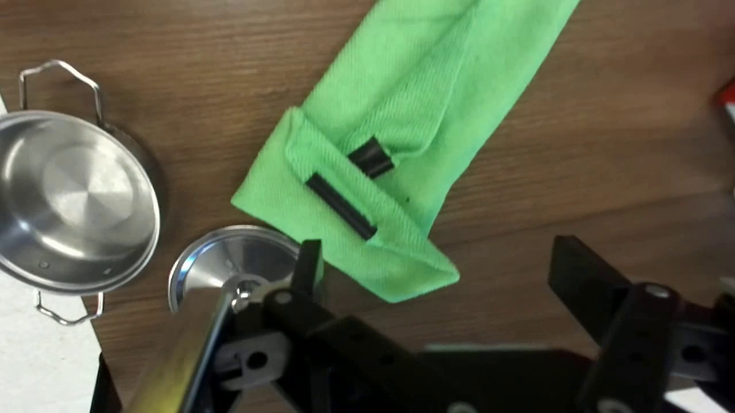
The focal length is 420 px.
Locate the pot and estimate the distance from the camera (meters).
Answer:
[80,183], 0.231 meters

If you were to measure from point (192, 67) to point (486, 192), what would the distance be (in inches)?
7.21

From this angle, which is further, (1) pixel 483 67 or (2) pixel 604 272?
(1) pixel 483 67

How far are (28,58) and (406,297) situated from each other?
0.24 m

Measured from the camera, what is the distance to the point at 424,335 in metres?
0.30

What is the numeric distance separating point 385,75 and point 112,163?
0.15 metres

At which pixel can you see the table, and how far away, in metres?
(631, 178), 0.268 metres

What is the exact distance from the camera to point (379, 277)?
0.817 feet

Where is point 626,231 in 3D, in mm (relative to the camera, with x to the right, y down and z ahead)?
(174, 16, 282)

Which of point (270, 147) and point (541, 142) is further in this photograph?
point (541, 142)

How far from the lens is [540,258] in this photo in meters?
0.28

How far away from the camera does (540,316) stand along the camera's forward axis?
0.989ft

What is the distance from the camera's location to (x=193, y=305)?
0.11 m

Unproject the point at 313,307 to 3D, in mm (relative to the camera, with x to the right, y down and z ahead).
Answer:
(-14, 26, 107)

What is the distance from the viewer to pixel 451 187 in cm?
25.8

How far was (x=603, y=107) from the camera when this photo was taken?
249 mm

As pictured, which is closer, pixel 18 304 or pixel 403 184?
pixel 403 184

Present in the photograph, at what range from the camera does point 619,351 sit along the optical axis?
8.1 centimetres

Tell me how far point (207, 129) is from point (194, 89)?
0.02m
